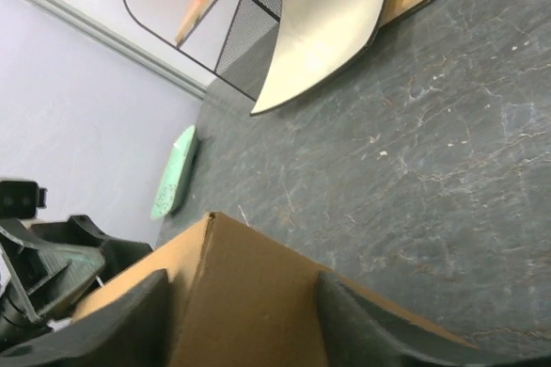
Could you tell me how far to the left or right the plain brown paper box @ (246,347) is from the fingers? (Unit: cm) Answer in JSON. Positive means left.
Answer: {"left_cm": -0.1}
